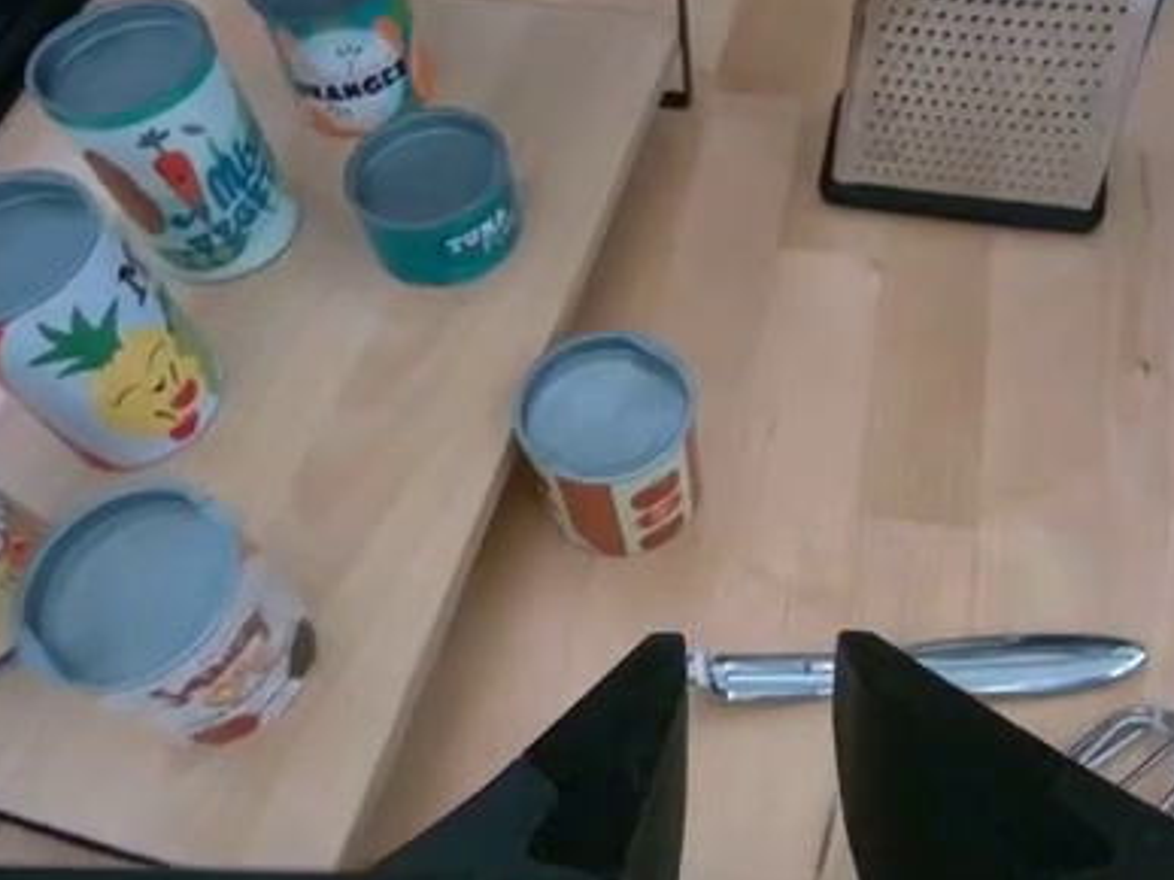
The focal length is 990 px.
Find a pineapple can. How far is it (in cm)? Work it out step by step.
Position in the image: (25, 280)
Edges: (1, 385), (132, 254)
Span in the image = sqrt((132 - 1)**2 + (385 - 254)**2) = 185 px
Physical span ~ 5.6 cm
Distance from the camera = focal length * physical span / span in the image = 990 * 5.6 / 185 = 30.0 cm
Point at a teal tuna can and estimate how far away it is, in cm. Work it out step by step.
Position in the image: (429, 171)
Edges: (400, 120), (478, 275)
Span in the image = sqrt((478 - 400)**2 + (275 - 120)**2) = 174 px
Physical span ~ 6.9 cm
Distance from the camera = focal length * physical span / span in the image = 990 * 6.9 / 174 = 39.3 cm
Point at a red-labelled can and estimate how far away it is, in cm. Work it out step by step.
Position in the image: (605, 411)
Edges: (600, 336), (614, 554)
Span in the image = sqrt((614 - 600)**2 + (554 - 336)**2) = 218 px
Physical span ~ 8.0 cm
Distance from the camera = focal length * physical span / span in the image = 990 * 8.0 / 218 = 36.3 cm
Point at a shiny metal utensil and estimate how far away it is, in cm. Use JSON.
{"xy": [1023, 666], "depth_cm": 34.0}
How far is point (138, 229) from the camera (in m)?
0.375
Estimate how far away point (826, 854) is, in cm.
32.0
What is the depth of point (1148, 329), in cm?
41.2
